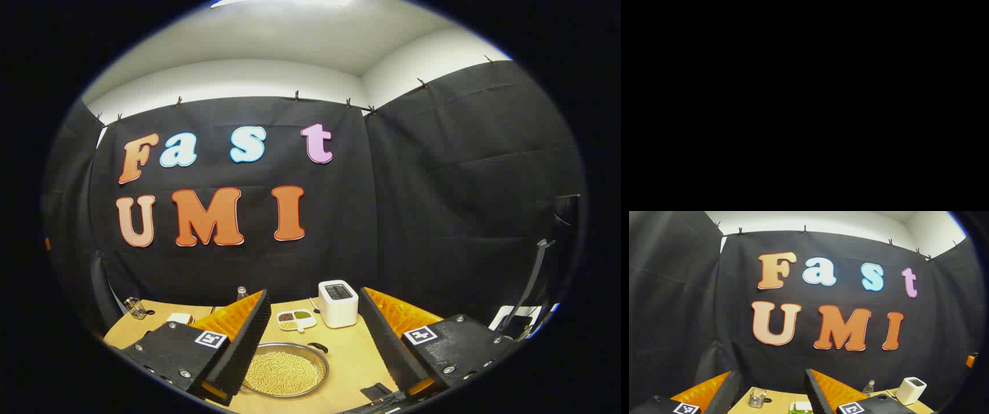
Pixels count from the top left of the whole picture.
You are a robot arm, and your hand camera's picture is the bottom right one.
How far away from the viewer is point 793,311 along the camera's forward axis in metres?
0.911

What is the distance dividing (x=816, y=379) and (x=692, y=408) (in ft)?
0.367

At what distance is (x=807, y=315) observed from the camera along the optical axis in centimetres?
90.0

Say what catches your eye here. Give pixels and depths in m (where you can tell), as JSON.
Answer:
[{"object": "glass jar", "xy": [756, 397]}, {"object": "bottle", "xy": [869, 387], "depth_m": 0.637}, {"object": "toaster", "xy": [910, 390]}]

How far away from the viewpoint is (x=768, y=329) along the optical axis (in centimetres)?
90.6

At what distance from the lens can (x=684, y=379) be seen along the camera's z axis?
0.467 m

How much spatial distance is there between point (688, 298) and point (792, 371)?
0.809 meters

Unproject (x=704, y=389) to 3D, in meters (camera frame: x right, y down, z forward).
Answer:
(-0.084, 0.079, 0.084)

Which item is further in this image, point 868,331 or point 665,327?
point 868,331

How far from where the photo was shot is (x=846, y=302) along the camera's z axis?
0.900m

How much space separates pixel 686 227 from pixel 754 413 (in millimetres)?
1215

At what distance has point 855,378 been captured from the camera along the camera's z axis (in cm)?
84.4

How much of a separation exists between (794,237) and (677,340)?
1.134m

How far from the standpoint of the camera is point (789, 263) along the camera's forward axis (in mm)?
960

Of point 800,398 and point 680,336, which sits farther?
point 800,398

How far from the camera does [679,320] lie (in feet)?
1.607

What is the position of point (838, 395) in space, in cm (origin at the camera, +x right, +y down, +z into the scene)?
(3.0, 7.5, 9.9)

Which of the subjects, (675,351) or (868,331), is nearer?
(675,351)
